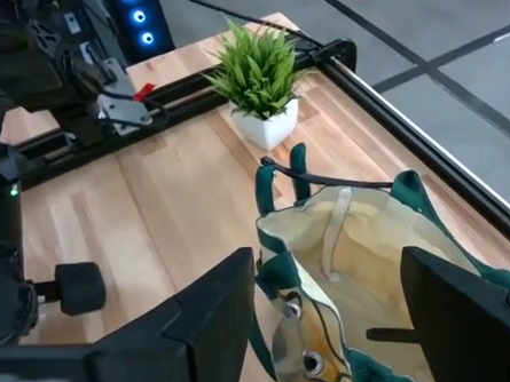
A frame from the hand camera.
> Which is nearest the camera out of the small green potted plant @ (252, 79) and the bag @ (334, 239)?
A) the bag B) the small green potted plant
A) the bag
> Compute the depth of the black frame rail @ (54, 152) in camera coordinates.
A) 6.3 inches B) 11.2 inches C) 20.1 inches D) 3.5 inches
C) 20.1 inches
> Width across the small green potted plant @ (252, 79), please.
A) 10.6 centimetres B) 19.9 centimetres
A) 10.6 centimetres
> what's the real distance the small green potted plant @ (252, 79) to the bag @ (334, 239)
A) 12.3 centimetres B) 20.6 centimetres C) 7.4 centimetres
B) 20.6 centimetres
